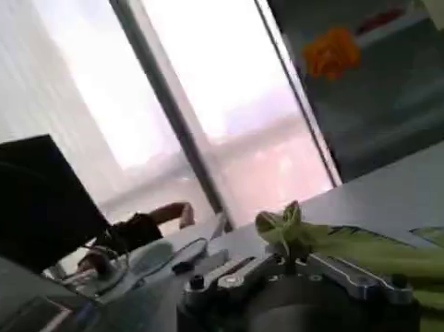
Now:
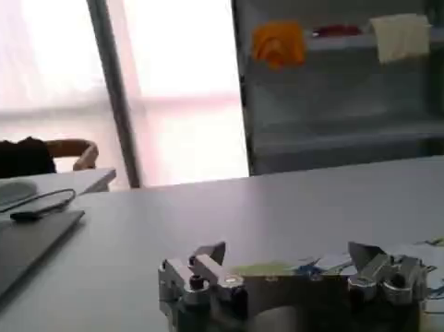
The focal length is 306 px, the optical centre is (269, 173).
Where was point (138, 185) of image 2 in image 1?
[233, 229]
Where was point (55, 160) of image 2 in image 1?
[160, 226]
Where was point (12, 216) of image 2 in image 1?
[174, 268]
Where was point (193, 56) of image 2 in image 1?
[249, 96]
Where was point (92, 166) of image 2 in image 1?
[192, 222]
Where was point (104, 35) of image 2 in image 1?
[171, 106]
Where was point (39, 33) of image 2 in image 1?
[122, 124]
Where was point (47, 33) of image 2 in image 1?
[128, 122]
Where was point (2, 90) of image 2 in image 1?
[107, 181]
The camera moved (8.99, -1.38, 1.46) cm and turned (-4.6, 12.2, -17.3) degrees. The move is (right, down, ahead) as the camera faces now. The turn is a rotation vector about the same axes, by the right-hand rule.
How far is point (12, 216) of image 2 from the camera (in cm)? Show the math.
Same point in image 1: (174, 268)
Lens distortion: small
With the camera's turn undone = (174, 268) rotated by (4.6, -12.2, 17.3) degrees = (76, 205)
Shift in x = 76 − 12 = 64 px
Pixels from centre = 76 − 269 = -193 px
Depth = (focal length × move right − pixels from centre × move ahead) / shift = (306 × 8.99 − (-193) × 1.46) / 64 = (2750.94 − (-281.78)) / 64 = 3032.72 / 64 = 47.4 cm
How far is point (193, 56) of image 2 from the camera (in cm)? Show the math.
Same point in image 1: (249, 96)
Lens distortion: small
With the camera's turn undone = (249, 96) rotated by (4.6, -12.2, 17.3) degrees = (211, 54)
Shift in x = 211 − 193 = 18 px
Pixels from centre = 211 − 269 = -58 px
Depth = (focal length × move right − pixels from centre × move ahead) / shift = (306 × 8.99 − (-58) × 1.46) / 18 = (2750.94 − (-84.68)) / 18 = 2835.62 / 18 = 157.5 cm
